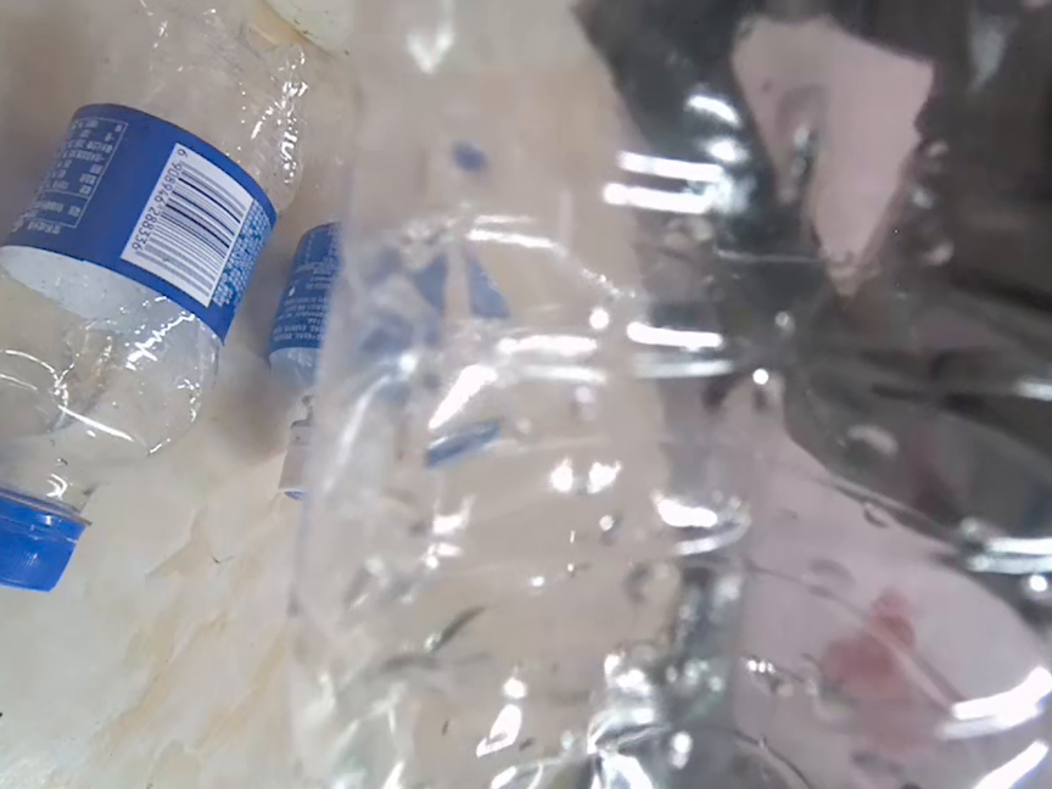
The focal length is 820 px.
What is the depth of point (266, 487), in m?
0.30
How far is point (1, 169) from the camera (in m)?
0.23
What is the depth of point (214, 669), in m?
0.28
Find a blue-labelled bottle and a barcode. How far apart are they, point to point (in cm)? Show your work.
Blue-labelled bottle: at (56, 436), depth ≈ 23.7 cm
Barcode: at (195, 218), depth ≈ 21.7 cm
Offset in the image plane ≈ 7.6 cm
Depth offset = 23.7 − 21.7 = 2.0 cm
Straight-line distance = √(offset in the image plane² + depth offset²) = √(7.6² + 2.0²) = 7.9 cm
